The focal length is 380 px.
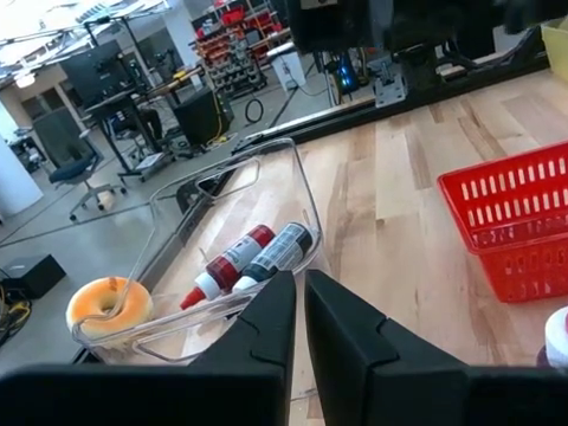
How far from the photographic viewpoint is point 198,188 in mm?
661

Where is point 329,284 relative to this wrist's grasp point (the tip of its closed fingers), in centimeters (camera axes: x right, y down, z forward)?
(0.7, -0.2, -1.5)

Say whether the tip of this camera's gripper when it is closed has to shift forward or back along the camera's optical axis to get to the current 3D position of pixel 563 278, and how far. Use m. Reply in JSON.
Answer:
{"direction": "forward", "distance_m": 0.134}

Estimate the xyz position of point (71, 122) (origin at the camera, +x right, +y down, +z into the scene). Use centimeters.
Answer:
(-218.7, -93.2, 382.3)

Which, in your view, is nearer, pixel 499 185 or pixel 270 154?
pixel 499 185

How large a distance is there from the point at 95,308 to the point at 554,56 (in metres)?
0.666

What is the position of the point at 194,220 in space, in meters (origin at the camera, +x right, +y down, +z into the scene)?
(-0.140, 0.012, 0.592)

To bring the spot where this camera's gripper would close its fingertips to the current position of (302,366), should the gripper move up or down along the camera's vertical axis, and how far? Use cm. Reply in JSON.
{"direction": "down", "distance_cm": 8.7}

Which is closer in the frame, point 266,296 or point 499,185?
point 266,296

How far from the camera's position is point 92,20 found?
404.7 cm

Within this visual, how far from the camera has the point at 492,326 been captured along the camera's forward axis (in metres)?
0.253

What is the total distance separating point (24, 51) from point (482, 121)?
4969mm

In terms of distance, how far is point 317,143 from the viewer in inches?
27.17

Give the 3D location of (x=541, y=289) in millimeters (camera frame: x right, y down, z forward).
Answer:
(164, 49, 250)

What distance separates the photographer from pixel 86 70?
11.818 feet

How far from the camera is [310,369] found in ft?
0.874

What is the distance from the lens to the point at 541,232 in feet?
1.018

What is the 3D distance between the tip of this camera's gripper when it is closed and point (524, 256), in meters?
0.186

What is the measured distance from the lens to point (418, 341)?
66 mm

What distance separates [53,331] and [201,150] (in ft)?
8.339

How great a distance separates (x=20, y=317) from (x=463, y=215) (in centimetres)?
302.3

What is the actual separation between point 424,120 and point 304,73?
3746mm

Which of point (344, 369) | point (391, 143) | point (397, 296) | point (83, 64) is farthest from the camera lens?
point (83, 64)

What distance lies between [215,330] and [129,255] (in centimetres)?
269.7

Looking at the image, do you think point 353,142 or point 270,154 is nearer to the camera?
point 353,142

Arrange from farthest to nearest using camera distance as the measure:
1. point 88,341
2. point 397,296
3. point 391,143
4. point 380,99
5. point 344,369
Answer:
point 380,99, point 391,143, point 88,341, point 397,296, point 344,369

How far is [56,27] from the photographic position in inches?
158.88
